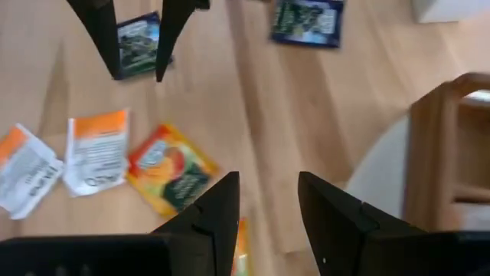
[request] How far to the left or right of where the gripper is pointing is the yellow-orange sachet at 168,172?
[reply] Left: 8.7 cm.
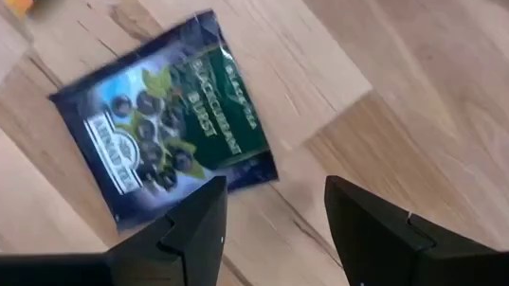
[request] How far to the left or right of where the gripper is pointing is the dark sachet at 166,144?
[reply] Left: 4.6 cm.
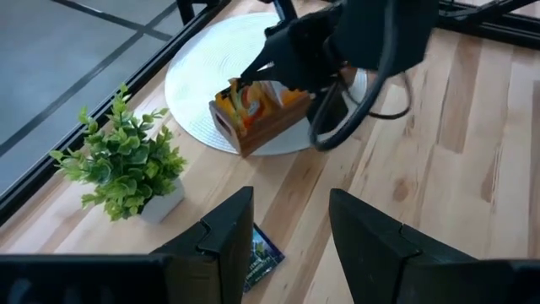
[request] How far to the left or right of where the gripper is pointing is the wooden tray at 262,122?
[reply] Left: 2.4 cm.
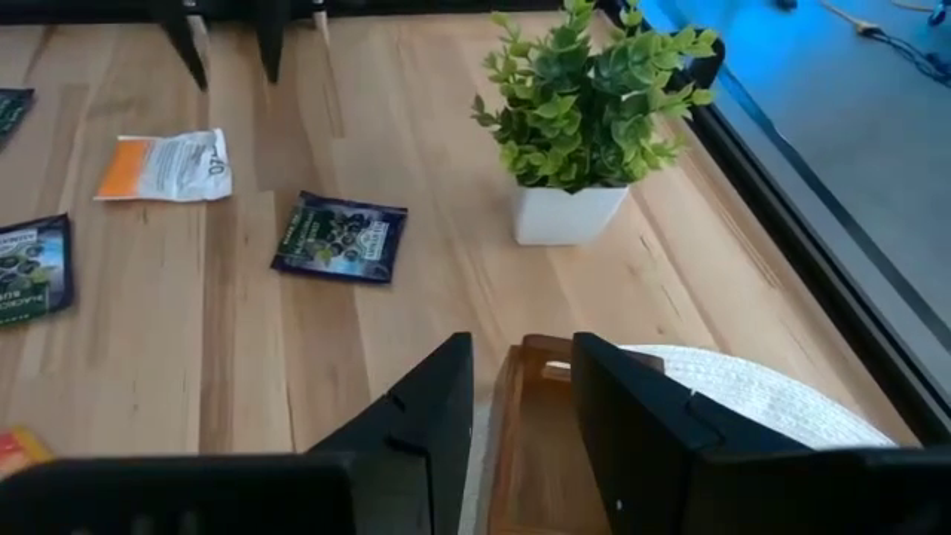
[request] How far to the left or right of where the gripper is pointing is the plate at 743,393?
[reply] Right: 15.2 cm.
